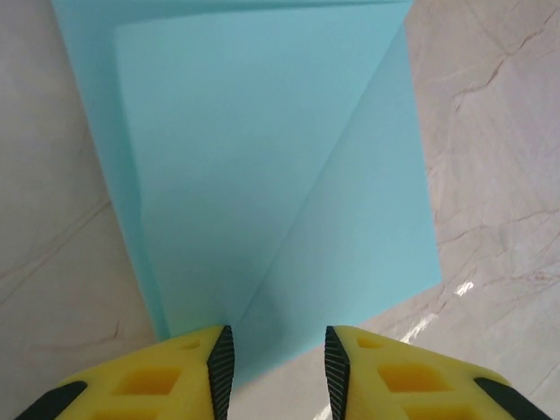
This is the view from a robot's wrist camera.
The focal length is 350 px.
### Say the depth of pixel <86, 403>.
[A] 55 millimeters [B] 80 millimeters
A

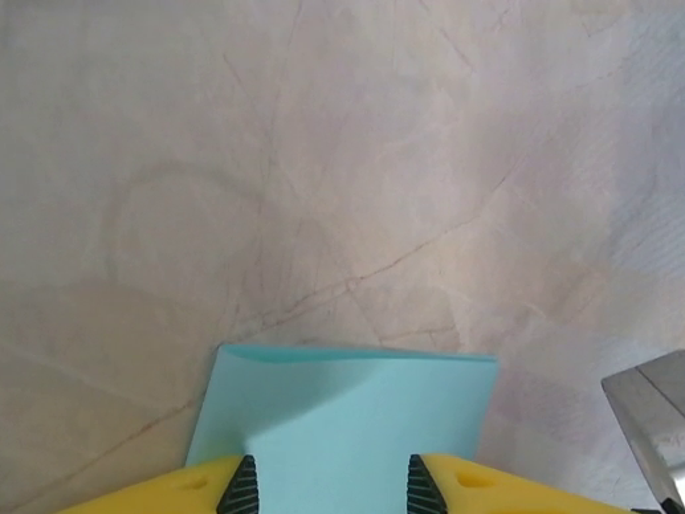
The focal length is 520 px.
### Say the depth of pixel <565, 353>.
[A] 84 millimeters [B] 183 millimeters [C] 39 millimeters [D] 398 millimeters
B

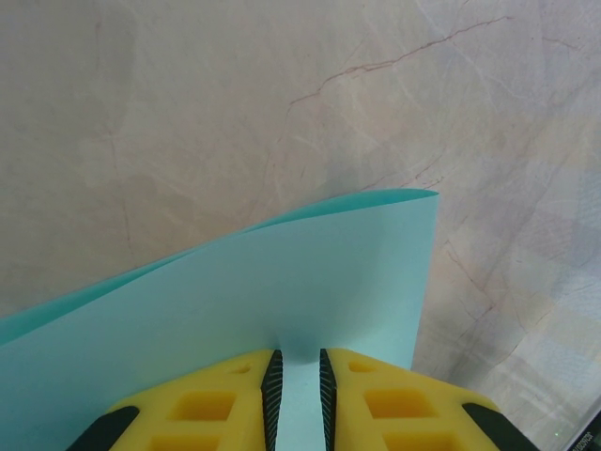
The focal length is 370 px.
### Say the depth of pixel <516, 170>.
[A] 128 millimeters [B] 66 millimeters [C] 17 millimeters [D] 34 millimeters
A

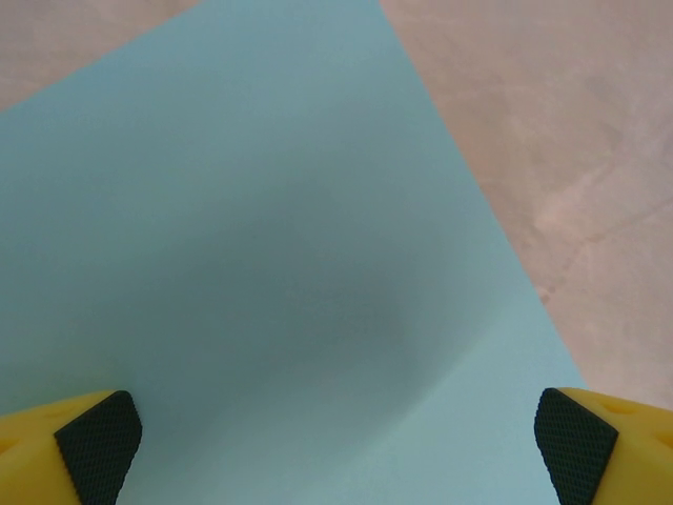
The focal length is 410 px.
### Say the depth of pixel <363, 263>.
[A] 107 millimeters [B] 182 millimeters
A

